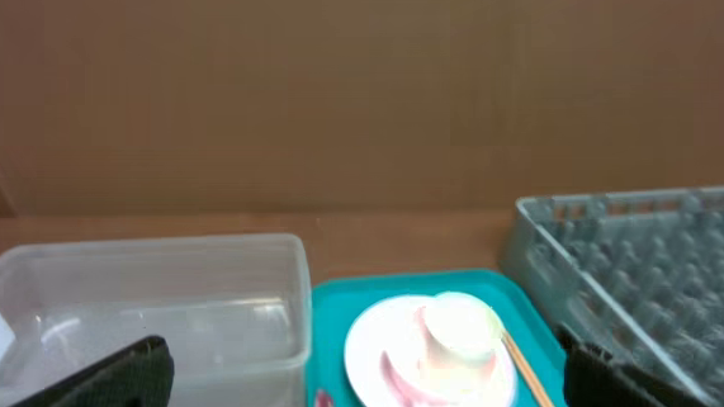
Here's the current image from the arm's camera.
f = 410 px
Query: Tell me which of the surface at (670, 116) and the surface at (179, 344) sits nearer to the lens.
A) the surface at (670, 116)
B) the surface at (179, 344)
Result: B
